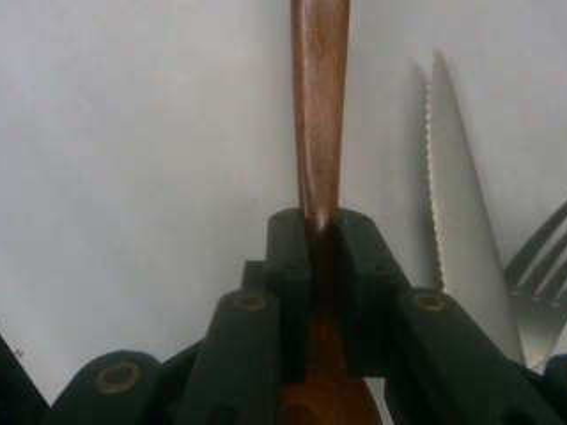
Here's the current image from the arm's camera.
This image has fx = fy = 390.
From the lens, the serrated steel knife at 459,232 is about 12.4 centimeters away.
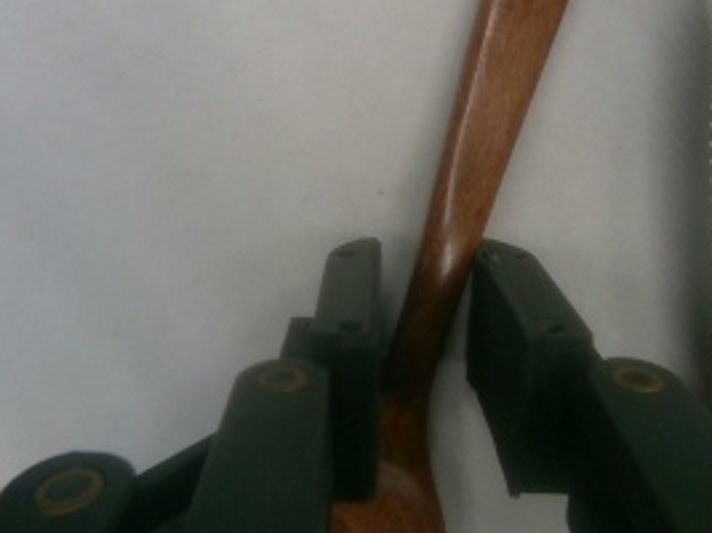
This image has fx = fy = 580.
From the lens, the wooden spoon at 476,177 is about 10.0 centimeters away.
